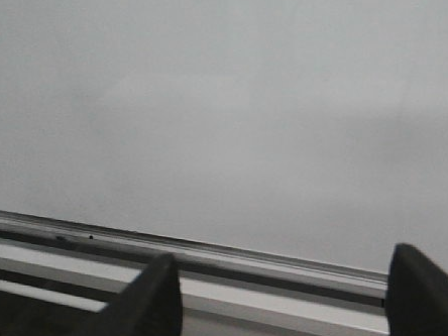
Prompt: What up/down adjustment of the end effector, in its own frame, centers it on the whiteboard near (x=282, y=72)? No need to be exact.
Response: up by 2 cm

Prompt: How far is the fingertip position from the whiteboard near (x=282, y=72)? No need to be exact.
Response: 14 cm

